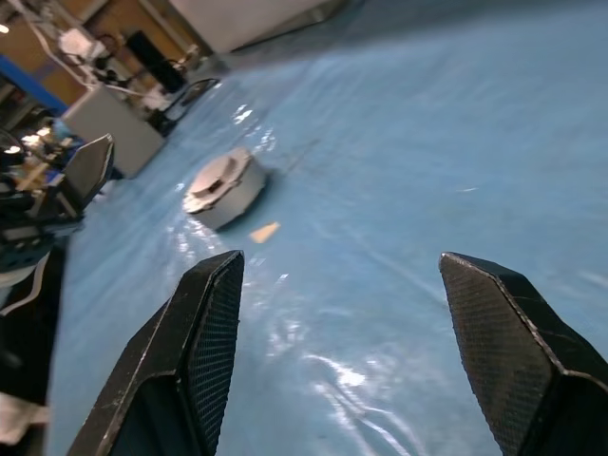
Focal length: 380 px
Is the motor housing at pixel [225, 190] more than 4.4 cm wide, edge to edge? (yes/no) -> Yes
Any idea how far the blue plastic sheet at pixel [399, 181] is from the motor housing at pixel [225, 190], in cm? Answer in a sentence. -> The actual distance between the blue plastic sheet at pixel [399, 181] and the motor housing at pixel [225, 190] is close to 15.2 cm.
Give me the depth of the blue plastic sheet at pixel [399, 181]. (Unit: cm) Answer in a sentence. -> The blue plastic sheet at pixel [399, 181] is at a depth of 25.5 cm.
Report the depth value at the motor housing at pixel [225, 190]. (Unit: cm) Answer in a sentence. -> Relative to the camera, the motor housing at pixel [225, 190] sits at a depth of 32.9 cm.
